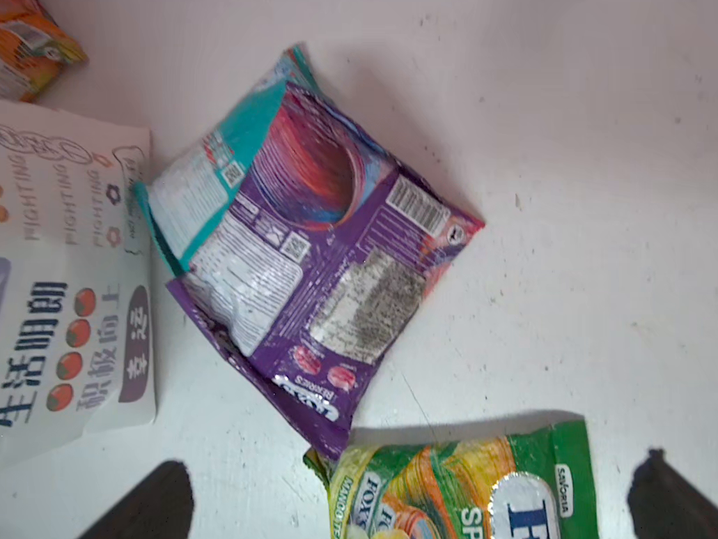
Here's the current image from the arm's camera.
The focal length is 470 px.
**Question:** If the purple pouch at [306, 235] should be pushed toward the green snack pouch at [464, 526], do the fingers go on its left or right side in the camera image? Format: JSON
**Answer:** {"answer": "left"}

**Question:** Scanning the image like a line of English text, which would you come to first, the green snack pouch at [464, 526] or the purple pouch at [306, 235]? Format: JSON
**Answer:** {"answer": "the purple pouch"}

